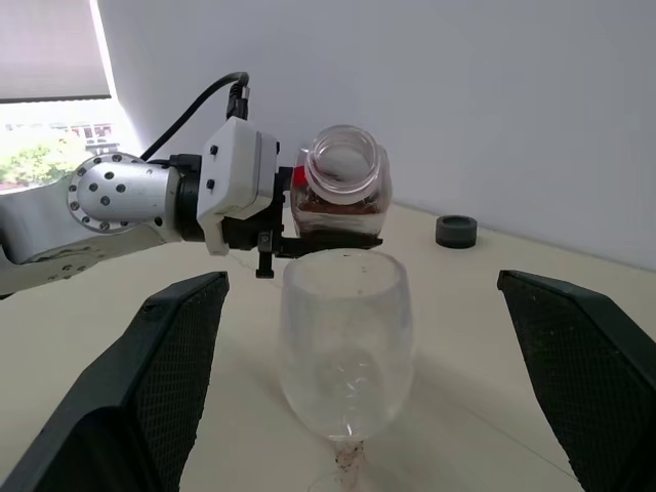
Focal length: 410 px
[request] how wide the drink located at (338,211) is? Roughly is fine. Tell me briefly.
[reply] Looks like 5 cm.
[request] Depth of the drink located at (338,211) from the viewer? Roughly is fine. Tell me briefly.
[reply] 22 cm, roughly.
